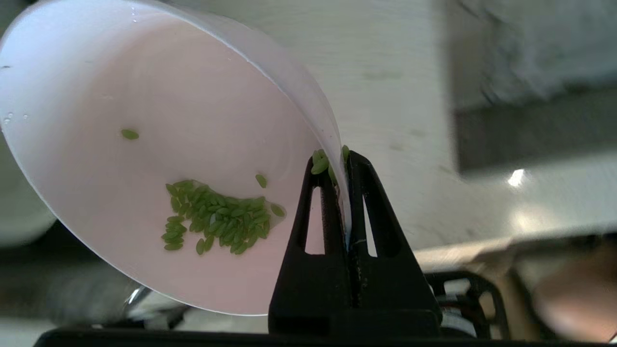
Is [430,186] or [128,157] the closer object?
[128,157]

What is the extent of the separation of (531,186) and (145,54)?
423 mm

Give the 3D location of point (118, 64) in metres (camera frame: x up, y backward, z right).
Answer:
(0.050, -0.140, -0.086)

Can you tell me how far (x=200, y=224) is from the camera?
17.7cm

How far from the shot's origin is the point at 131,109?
0.156 m

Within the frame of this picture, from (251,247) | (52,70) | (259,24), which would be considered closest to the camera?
(52,70)

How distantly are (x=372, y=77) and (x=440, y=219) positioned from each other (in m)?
0.202

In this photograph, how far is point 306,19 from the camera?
13.68 inches

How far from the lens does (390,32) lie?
338 millimetres

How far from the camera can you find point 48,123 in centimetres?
13.6

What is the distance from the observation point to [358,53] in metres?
0.351

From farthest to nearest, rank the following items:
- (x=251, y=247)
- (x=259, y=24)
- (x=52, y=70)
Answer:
(x=259, y=24) > (x=251, y=247) > (x=52, y=70)

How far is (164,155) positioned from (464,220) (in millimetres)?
369

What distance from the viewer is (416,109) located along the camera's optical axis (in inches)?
14.35

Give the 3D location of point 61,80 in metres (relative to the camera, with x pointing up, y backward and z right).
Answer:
(0.040, -0.131, -0.105)

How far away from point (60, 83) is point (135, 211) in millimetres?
69

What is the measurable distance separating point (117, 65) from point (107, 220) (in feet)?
0.251

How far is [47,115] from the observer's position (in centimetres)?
13.5

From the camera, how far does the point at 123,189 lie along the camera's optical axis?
0.164 metres

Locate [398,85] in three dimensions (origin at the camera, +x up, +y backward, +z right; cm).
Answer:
(10.3, -35.8, 10.3)

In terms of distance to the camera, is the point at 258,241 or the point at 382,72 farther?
the point at 382,72

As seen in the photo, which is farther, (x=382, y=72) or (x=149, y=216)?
(x=382, y=72)

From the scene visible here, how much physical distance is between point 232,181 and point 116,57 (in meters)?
0.080
